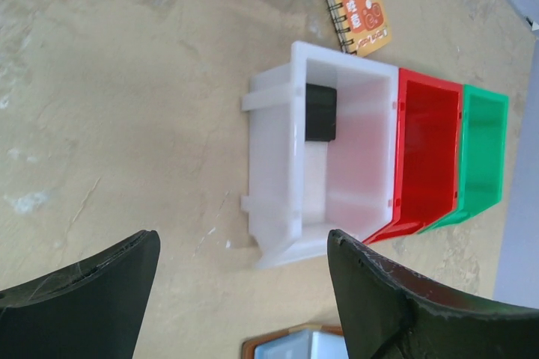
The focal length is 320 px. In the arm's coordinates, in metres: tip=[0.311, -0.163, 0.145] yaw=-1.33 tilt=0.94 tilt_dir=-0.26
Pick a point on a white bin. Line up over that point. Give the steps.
White bin: pixel (320, 182)
Where the gripper would land: (157, 207)
Error right in the image ≈ 0.178 m
Error up in the image ≈ 0.016 m
Image right, in the arm's axes = (cos(yaw), sin(yaw)) = (cos(-1.33), sin(-1.33)) = (0.238, -0.971)
Image up, in the arm's axes = (-sin(yaw), cos(yaw)) = (0.971, 0.238)
Move = error right × image right + error up × image up = 0.178 × (0.238, -0.971) + 0.016 × (0.971, 0.238) = (0.058, -0.169) m
New position = tip + move = (0.311, -0.163) + (0.058, -0.169) = (0.369, -0.332) m
Length of the move = √(0.058² + (-0.169)²) = 0.179 m
Lined up to begin with (within 0.02 m)? 0.179 ≥ 0.02, so no
